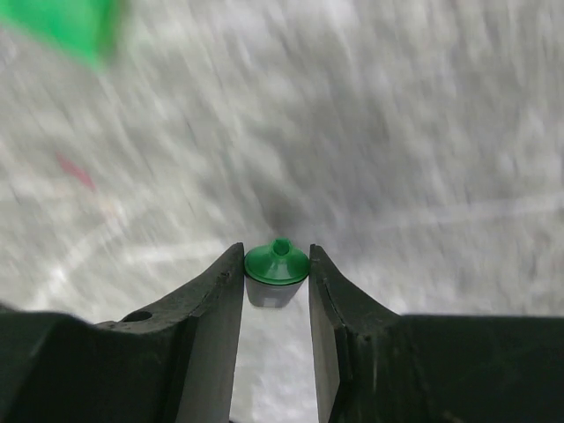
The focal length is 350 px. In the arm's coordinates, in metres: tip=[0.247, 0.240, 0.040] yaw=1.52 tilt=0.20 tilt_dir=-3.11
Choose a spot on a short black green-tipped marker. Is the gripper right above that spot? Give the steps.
Short black green-tipped marker: at (277, 263)
Spot straight below the gripper: (276, 252)
Offset right in the image ≈ 0.002 m
Offset up in the image ≈ 0.008 m (measured parallel to the ground, though from here the point appears below the landing spot)
Image right, in the arm's axes = (cos(yaw), sin(yaw)) = (cos(1.52), sin(1.52)) = (0.051, 0.999)
Image up, in the arm's axes = (-sin(yaw), cos(yaw)) = (-0.999, 0.051)
Move = offset right · image right + offset up · image up = 0.002 · (0.051, 0.999) + 0.008 · (-0.999, 0.051) = (-0.008, 0.002) m
Target = tip + move = (0.247, 0.240) + (-0.008, 0.002) = (0.239, 0.242) m
Distance to move = √((-0.008)² + 0.002²) = 0.008 m
Lined up (within 0.02 m)? 0.008 < 0.02, so yes
